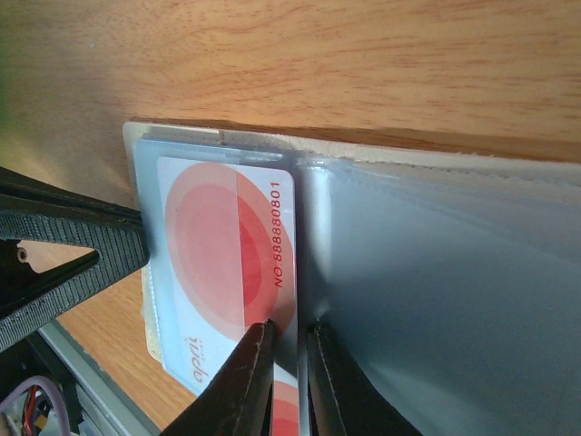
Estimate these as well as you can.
Which of the spot at column 439, row 393 and the spot at column 130, row 365 is at the greater distance from the camera?
(A) the spot at column 130, row 365 (B) the spot at column 439, row 393
Answer:
(A) the spot at column 130, row 365
What's the z-distance of the spot at column 273, row 330 from the camera?
(A) 6 inches (B) 2 inches (C) 4 inches
Answer:
(C) 4 inches
Work out how far the spot at column 468, row 404 is from the camera's viewpoint.
(A) 3 inches (B) 1 inch
Answer:
(A) 3 inches
